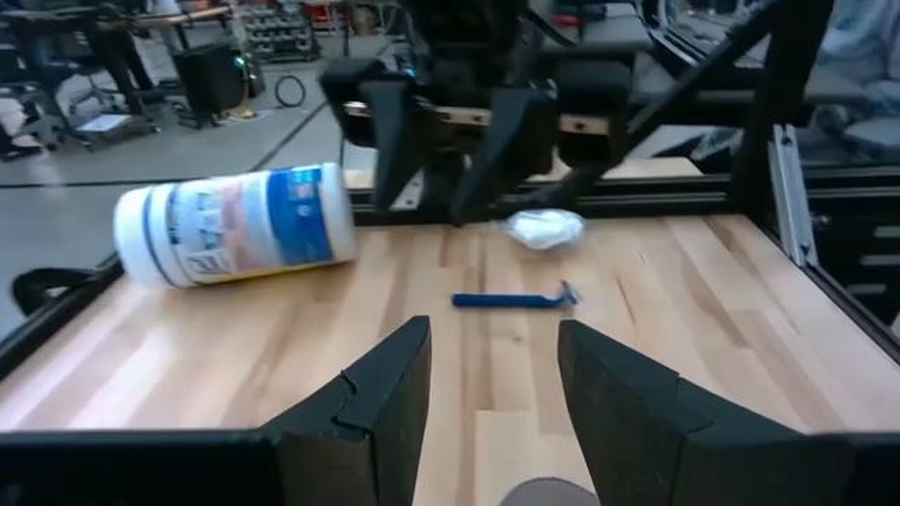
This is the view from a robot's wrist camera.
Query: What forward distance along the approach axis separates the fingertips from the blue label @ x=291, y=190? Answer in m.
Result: 0.338
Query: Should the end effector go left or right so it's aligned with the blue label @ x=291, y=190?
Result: left
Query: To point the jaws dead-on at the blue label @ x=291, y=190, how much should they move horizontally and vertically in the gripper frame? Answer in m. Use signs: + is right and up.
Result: -0.168, -0.034
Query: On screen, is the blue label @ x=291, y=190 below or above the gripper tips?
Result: above
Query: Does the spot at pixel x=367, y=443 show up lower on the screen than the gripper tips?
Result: yes
